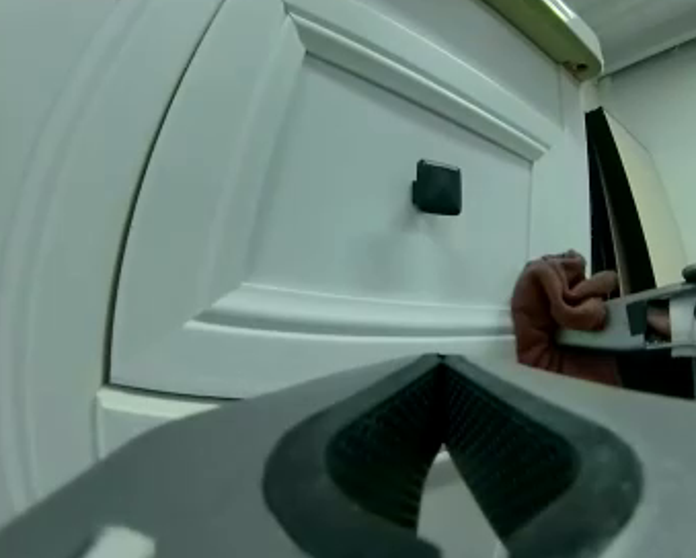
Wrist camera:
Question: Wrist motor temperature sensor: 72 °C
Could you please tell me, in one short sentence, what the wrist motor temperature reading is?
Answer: The wrist motor temperature reading is 72 °C.

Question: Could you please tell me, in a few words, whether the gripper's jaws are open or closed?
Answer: Closed, with the tips touching.

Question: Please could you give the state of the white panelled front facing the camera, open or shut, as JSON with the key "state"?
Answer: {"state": "shut"}

Question: How far does the surface at (469, 29) sit from the spot at (553, 314)? [mm] Use a full sentence.
Answer: The distance separating the spot at (553, 314) and the surface at (469, 29) is roughly 225 mm.

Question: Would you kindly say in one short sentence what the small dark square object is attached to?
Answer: The small dark square object is on the front of a white panel with a raised border.

